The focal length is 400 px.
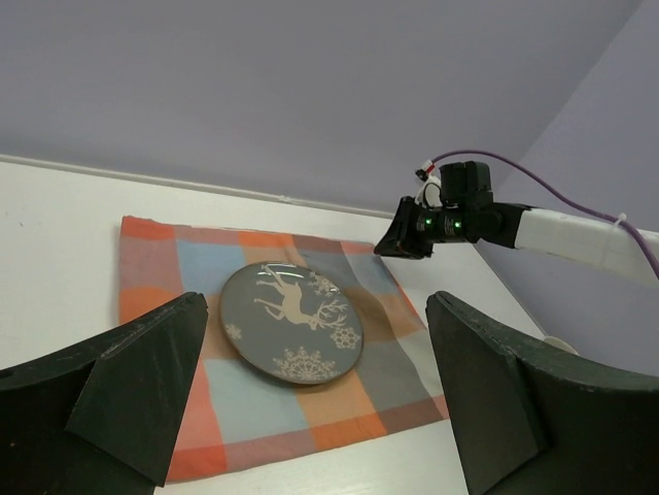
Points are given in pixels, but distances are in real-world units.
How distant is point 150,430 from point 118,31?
0.620m

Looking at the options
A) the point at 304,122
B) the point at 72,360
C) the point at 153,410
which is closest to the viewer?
the point at 72,360

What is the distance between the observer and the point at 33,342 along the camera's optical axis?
16.27 inches

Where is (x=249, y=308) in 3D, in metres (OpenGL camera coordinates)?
(-0.113, -0.076, -0.555)

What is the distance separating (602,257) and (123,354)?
0.529 metres

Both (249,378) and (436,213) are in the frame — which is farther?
(436,213)

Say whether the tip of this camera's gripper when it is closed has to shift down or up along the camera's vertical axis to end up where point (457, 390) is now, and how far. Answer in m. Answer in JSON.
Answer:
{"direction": "down", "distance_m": 0.024}

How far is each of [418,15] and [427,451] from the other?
26.20 inches

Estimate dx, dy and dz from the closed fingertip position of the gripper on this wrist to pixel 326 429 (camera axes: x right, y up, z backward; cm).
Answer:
(0.0, -19.3, -32.7)

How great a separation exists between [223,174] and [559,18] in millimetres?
696

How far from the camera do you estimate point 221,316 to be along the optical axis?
1.694ft

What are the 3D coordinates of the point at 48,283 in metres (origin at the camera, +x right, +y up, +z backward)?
(-0.334, -0.035, -0.470)

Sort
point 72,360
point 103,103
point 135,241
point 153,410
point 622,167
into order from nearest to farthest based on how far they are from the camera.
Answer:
point 72,360, point 153,410, point 135,241, point 103,103, point 622,167

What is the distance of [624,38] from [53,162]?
1080mm

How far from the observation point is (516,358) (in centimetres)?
8.2

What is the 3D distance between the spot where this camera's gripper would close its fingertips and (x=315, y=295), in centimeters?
48.1

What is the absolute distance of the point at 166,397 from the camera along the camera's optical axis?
0.114m

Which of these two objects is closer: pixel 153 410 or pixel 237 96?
pixel 153 410

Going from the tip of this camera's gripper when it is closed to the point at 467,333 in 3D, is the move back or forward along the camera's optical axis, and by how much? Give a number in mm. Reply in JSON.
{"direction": "back", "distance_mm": 42}

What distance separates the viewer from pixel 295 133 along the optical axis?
747mm

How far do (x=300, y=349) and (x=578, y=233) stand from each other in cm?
37.9

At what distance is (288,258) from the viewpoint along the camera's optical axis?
0.680 meters

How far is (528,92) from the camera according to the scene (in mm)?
848

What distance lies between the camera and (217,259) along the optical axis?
0.611m

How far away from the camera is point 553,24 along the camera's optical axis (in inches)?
29.68

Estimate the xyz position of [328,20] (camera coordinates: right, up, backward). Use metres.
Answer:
(-0.005, 0.365, -0.626)

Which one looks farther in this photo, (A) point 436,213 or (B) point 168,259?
(A) point 436,213
